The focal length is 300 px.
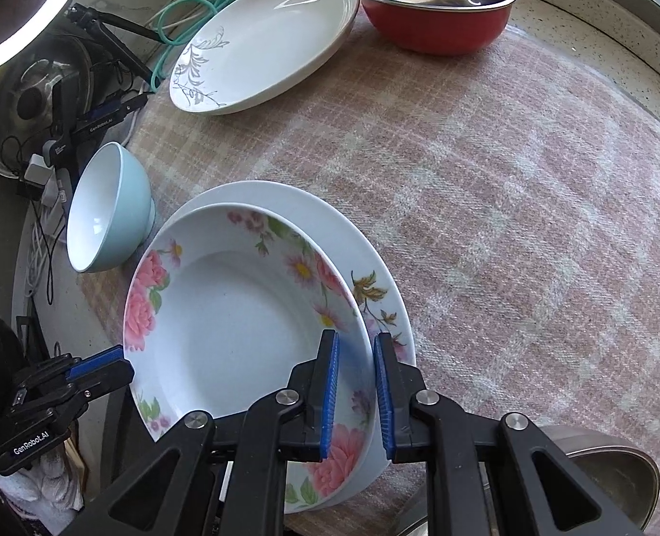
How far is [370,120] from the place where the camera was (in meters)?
0.17

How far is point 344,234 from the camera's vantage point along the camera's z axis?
0.14 meters

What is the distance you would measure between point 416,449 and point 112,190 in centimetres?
29.9

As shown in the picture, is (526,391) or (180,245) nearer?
(526,391)

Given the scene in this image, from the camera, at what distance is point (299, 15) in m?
0.21

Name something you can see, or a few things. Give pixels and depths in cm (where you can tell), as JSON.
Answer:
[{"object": "checked cloth", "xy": [518, 211], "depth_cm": 13.5}, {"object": "red bowl", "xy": [438, 5]}, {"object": "larger flowered plate", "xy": [365, 268], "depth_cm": 13.3}, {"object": "light blue bowl", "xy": [106, 206], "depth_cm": 22.0}, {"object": "steel bowl", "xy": [603, 481]}]

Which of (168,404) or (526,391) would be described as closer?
(526,391)

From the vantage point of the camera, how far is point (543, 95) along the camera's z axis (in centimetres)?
13.4

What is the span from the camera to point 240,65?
21.6 cm

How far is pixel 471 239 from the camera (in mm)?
143

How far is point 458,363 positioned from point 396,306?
0.172ft

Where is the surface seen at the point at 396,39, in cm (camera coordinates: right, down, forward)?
(4.1, -15.2, 15.0)

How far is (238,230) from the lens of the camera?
0.509ft

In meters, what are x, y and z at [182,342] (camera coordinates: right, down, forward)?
(-0.101, 0.051, 0.180)

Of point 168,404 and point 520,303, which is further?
point 168,404

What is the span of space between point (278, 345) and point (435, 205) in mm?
116

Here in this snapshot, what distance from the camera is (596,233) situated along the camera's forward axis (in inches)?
4.63

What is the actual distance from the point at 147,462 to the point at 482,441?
86 millimetres
